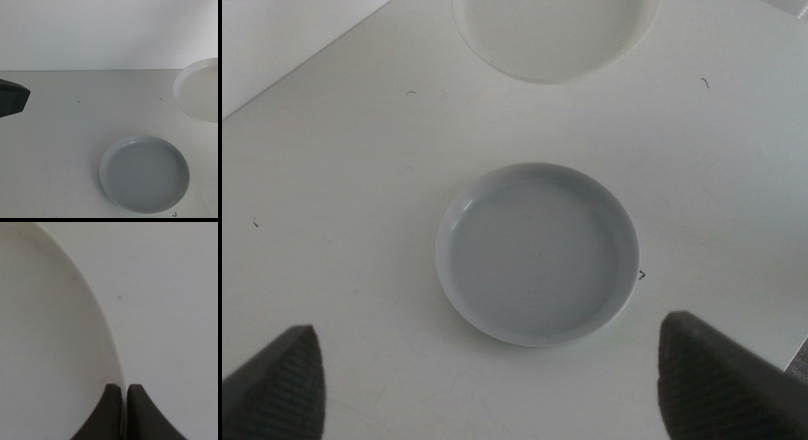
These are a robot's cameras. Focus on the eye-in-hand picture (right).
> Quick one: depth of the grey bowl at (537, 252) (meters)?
0.526 m.
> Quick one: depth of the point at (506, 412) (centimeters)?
45.3 cm.
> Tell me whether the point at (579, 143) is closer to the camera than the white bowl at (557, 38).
No.
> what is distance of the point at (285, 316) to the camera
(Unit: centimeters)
50.0 cm.
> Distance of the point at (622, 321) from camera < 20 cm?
No.
